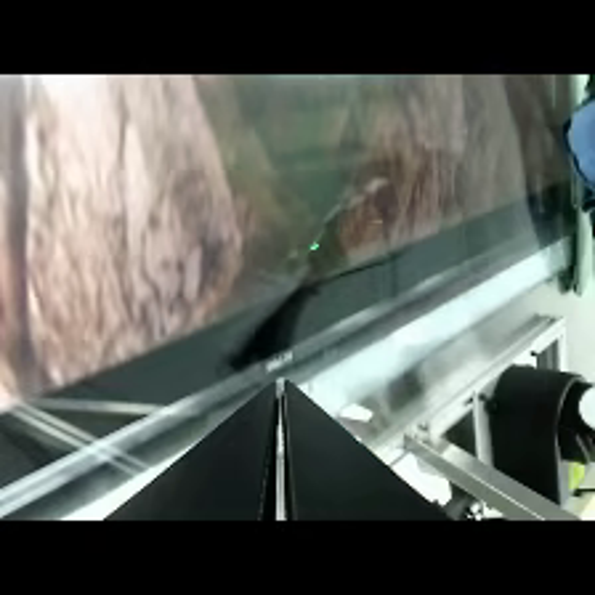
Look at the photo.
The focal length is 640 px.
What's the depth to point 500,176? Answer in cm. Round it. 72 cm
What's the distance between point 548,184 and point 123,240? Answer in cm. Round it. 61 cm
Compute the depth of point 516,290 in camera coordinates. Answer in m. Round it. 0.74 m
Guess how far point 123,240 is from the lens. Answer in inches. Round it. 16 in
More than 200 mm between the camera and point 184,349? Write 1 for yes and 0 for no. 1
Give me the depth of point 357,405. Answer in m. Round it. 0.55 m
